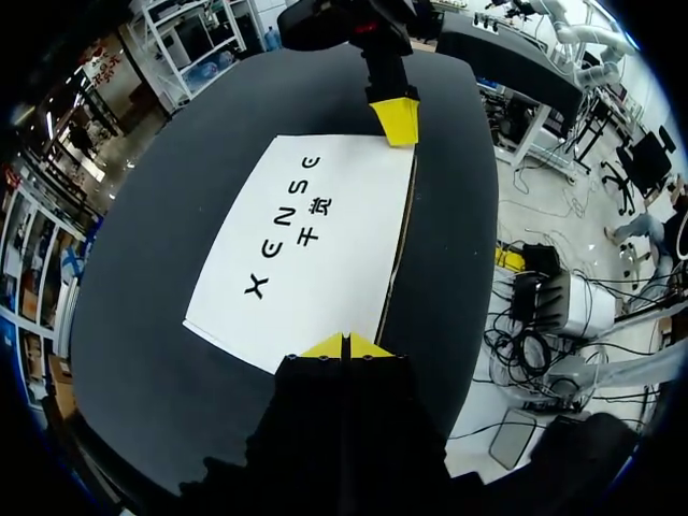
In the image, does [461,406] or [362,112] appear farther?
[362,112]

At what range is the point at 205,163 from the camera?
10.48 inches

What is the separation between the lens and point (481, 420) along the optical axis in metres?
0.579

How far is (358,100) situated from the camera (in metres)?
0.277

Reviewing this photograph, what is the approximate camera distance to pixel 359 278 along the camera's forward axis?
4.82 inches

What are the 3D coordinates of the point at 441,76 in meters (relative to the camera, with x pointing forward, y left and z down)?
(0.304, -0.179, -0.330)

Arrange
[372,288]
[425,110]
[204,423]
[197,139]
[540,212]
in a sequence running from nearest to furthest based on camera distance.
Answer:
[372,288]
[204,423]
[425,110]
[197,139]
[540,212]

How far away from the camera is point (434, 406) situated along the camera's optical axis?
0.445 ft

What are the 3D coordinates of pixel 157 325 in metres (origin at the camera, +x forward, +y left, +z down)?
(0.183, 0.215, 0.083)

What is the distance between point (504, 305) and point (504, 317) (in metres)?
0.050

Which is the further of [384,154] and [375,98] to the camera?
[384,154]

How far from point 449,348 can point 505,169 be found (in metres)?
1.484

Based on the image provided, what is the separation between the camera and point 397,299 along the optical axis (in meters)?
0.172

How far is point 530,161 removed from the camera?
1137mm

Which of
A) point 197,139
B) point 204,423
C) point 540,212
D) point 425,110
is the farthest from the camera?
point 540,212

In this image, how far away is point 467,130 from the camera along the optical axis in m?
0.239

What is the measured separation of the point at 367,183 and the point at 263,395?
0.187 metres

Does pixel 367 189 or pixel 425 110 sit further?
pixel 425 110

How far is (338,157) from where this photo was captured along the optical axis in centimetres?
17.4

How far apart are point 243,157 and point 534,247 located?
1.250 m

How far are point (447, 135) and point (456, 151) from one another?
0.093ft

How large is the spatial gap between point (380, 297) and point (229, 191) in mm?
216

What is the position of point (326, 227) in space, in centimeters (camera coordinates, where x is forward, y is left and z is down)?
(14.0, 1.2, -1.6)
